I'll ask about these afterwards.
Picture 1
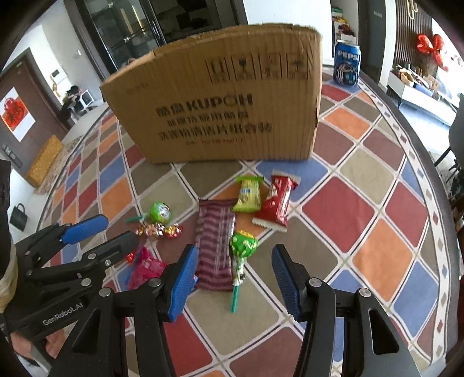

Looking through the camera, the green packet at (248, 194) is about 18.3 cm away.
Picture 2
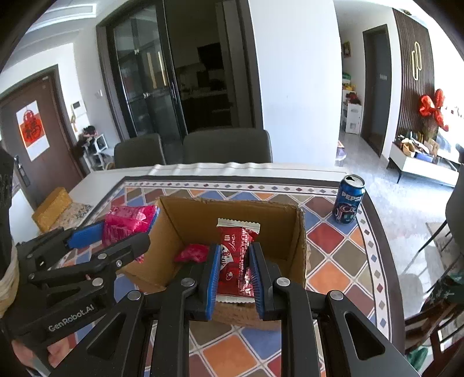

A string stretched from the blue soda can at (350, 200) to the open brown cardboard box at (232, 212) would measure 26.0 cm.
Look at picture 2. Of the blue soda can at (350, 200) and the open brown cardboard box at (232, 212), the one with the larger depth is the blue soda can.
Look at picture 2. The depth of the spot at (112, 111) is 142.8 cm.
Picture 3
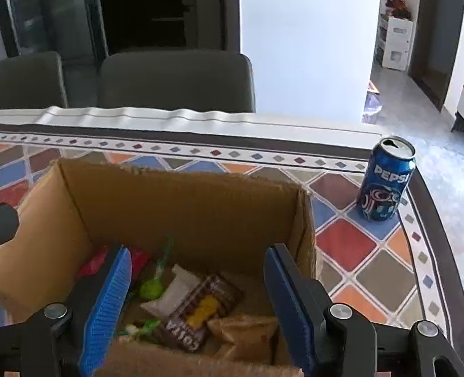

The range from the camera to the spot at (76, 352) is 6.4 cm.
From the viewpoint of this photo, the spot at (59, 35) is 142.8 cm away.
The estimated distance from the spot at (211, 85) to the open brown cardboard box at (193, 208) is 45.3 cm.
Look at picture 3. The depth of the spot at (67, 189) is 28.8 cm.
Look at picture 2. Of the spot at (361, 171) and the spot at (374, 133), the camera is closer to the spot at (361, 171).
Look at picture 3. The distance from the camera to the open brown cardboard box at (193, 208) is 27.8 cm.
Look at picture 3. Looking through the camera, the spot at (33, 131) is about 60.6 cm away.
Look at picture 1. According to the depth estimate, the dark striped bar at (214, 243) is 16.9 cm from the camera.
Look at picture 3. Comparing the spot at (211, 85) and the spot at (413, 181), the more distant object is the spot at (211, 85).
